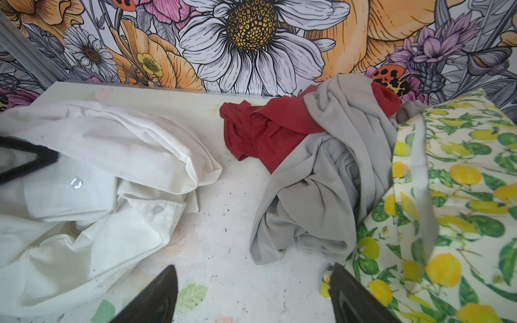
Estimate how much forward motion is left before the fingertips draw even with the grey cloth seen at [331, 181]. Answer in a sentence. Along the tool axis, the grey cloth seen at [331, 181] sits beyond the tool tip by 0.129 m.
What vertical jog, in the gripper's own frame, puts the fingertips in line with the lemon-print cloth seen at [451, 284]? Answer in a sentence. From the hand camera's perspective, the lemon-print cloth seen at [451, 284] is offset from the gripper centerline by 0.042 m down.
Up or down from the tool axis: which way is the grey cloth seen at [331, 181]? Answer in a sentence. To aim directly at the grey cloth seen at [331, 181], the end effector must shift, in its own frame, down.
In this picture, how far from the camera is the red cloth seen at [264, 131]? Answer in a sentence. The range from the camera to the red cloth seen at [264, 131] is 0.343 m.
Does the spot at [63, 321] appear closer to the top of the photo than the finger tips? No.
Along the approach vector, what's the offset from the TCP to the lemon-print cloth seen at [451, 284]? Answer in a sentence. Measured along the approach axis, the fingertips are short of the lemon-print cloth seen at [451, 284] by 0.020 m.
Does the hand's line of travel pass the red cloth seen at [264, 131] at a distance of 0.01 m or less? no
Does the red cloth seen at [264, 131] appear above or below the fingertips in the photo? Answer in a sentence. The red cloth seen at [264, 131] appears above the fingertips in the photo.
